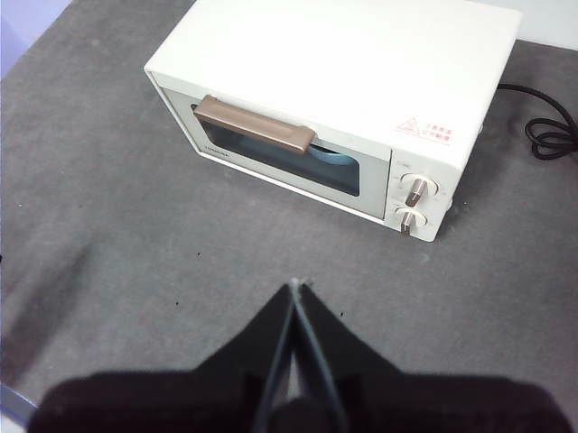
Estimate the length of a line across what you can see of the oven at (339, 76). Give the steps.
Physical span ~ 34.8 cm
Opposite edges: (183, 17), (480, 130)
Span in pixels = sqrt((480 - 183)**2 + (130 - 17)**2) = 318 px
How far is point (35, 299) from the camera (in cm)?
56.9
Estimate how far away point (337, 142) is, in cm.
40.6
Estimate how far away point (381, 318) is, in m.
0.500
